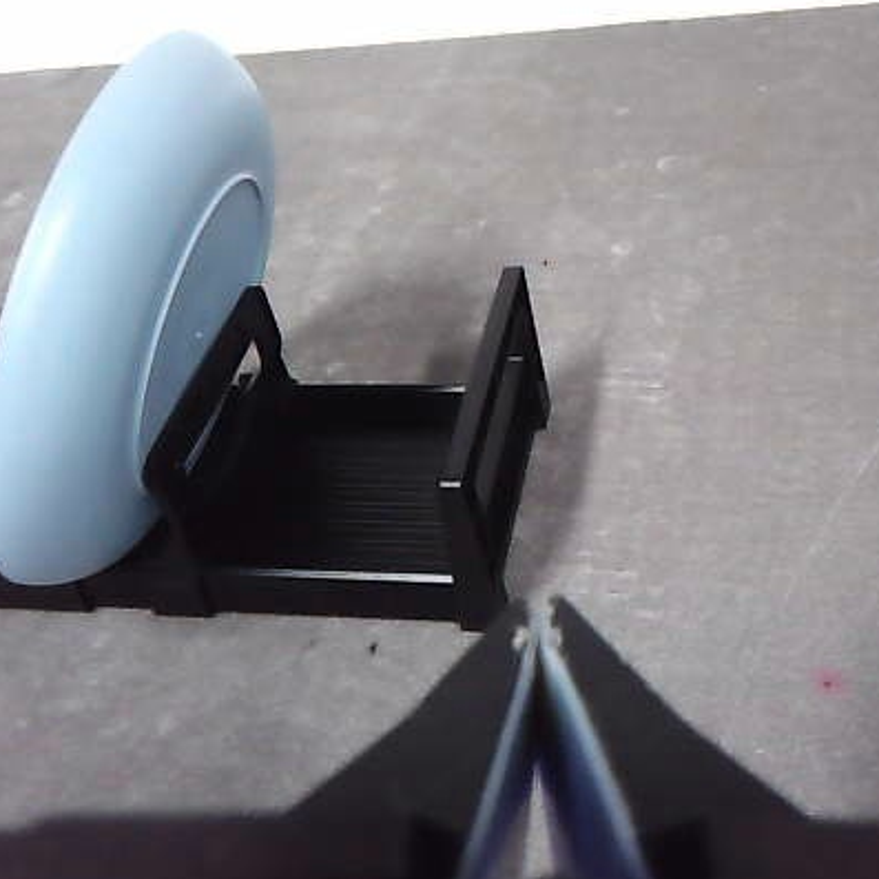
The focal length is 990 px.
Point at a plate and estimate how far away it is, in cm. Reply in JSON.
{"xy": [151, 229], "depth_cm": 28.5}
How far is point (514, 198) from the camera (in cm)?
57.3
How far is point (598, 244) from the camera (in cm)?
52.8
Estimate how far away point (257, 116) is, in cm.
34.8
